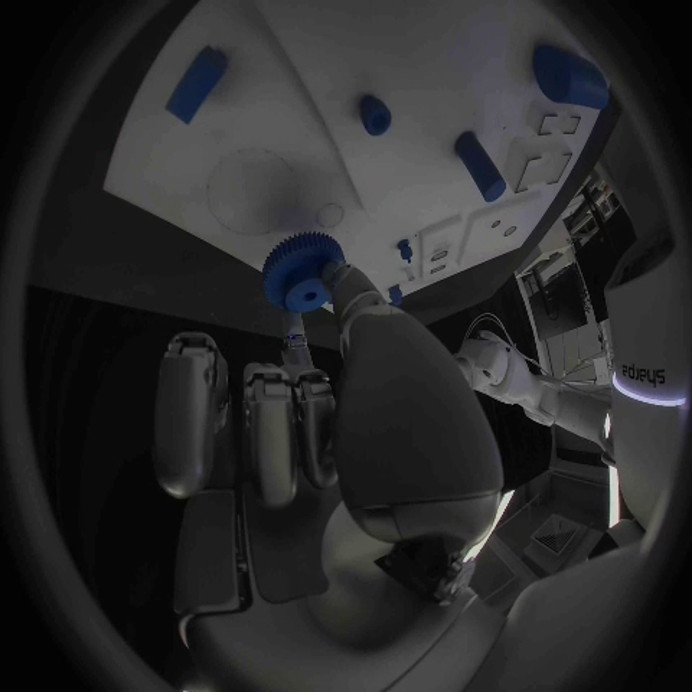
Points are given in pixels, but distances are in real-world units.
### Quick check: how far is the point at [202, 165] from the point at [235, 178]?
22 millimeters

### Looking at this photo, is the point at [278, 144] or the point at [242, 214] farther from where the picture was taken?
The point at [242, 214]

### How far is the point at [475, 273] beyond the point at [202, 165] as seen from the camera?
272 millimeters

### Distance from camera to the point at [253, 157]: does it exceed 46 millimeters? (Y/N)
Y

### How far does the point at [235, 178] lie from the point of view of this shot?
90 millimeters

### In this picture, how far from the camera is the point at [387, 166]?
100 millimeters

